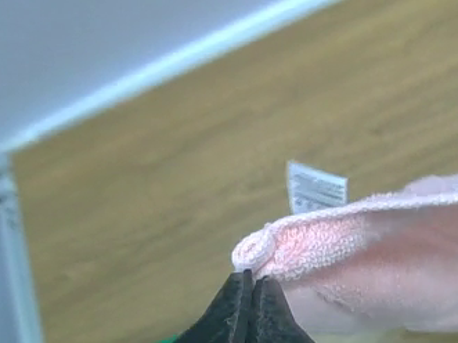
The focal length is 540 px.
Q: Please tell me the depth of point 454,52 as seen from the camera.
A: 465 mm
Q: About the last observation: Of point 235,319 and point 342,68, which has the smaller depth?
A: point 235,319
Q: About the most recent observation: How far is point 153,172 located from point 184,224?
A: 64 mm
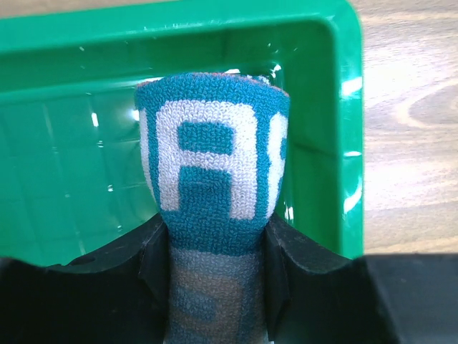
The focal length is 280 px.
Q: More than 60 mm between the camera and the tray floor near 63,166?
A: yes
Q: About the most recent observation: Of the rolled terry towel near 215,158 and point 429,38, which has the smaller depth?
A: the rolled terry towel near 215,158
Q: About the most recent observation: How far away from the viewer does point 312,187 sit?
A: 145 mm
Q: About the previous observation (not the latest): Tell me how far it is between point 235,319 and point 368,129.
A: 388 mm
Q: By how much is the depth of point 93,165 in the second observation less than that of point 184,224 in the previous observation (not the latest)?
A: 337 mm
